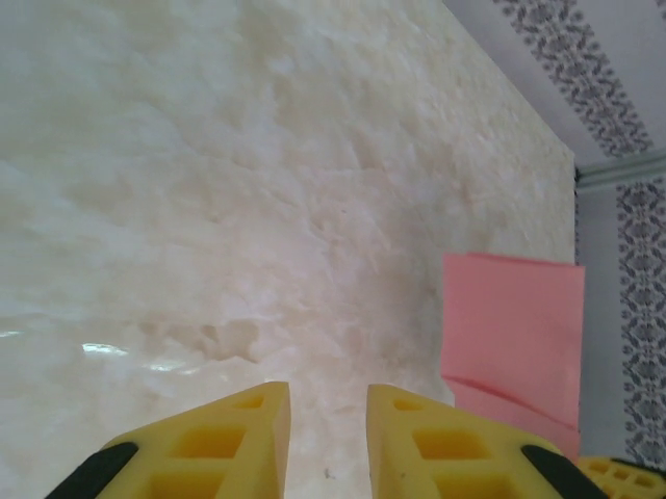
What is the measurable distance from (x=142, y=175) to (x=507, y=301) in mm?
234

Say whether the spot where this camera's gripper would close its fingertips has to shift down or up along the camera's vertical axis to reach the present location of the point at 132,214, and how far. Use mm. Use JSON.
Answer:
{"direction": "up", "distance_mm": 56}

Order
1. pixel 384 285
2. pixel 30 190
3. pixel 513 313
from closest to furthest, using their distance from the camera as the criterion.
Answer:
pixel 30 190 → pixel 513 313 → pixel 384 285

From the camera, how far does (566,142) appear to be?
2.330ft

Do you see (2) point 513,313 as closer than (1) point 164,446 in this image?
No

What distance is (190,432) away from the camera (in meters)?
0.070

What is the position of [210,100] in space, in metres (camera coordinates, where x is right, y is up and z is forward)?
(-0.076, 0.100, 0.266)

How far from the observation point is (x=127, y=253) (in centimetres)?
22.4

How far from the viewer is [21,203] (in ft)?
0.638

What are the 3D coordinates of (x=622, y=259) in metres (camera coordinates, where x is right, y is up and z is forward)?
(0.521, -0.011, 0.712)

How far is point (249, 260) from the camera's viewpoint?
27.3cm

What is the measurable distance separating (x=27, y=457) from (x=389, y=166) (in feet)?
1.070

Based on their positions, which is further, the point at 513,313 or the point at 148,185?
the point at 513,313

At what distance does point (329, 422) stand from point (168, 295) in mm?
153

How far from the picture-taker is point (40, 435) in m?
0.190

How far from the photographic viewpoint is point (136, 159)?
23.2 centimetres

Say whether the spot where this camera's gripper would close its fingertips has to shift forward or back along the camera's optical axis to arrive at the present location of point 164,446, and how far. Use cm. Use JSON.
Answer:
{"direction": "back", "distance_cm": 3.0}

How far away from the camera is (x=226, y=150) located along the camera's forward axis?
10.63 inches

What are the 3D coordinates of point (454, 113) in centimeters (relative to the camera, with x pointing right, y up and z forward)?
(14.7, 16.0, 46.8)

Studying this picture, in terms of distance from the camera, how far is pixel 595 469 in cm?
21.9

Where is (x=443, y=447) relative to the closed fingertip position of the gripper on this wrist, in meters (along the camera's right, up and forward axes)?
(0.020, -0.001, -0.021)

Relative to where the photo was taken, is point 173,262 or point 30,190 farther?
point 173,262

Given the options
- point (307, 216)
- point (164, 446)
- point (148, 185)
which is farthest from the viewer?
point (307, 216)

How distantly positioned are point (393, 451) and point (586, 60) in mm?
663

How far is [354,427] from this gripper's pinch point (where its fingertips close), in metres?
0.247

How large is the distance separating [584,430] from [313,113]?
27.42 inches

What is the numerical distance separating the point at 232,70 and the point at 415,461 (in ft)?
0.920
